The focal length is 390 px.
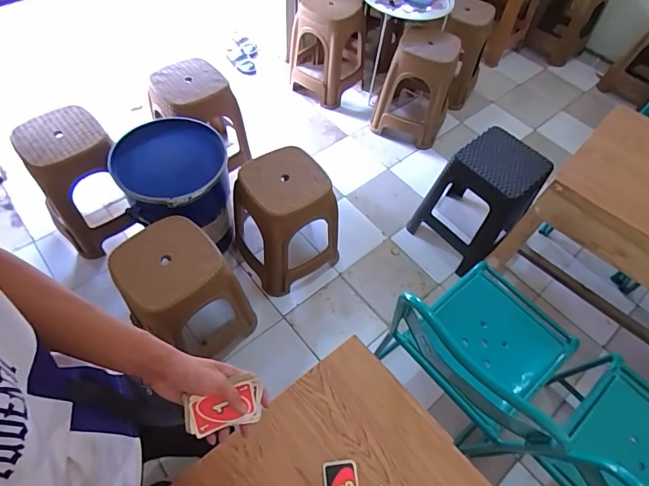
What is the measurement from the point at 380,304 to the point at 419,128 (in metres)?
0.94

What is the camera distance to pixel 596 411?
3.302ft

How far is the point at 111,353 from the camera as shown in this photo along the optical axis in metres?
0.47

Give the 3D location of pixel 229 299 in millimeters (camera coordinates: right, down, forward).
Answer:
(-291, 175, 1213)

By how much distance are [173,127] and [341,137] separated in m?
0.89

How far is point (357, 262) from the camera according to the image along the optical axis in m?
1.64

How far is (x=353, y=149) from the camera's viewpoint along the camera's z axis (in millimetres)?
2002

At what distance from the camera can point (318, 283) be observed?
5.172ft

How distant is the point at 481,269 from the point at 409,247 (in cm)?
54.4

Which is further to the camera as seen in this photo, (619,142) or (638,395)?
(619,142)

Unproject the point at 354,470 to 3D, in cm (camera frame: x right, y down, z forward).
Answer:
(5.0, 37.7, 65.4)

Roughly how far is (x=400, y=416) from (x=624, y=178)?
0.95 meters

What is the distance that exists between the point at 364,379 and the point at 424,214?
1.05m

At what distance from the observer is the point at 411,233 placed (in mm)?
1739

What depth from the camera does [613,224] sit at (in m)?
1.03

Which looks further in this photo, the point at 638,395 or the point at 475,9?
the point at 475,9

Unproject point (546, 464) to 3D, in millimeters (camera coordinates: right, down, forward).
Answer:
(514, 512, 913)

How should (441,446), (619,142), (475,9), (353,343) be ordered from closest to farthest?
1. (441,446)
2. (353,343)
3. (619,142)
4. (475,9)

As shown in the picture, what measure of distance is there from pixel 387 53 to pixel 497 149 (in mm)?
1122

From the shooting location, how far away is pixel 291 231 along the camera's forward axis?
1324 mm

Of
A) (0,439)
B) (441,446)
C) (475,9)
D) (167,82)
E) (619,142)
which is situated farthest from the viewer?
(475,9)

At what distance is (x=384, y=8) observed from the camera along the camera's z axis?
1786mm

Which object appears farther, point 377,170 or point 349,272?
point 377,170
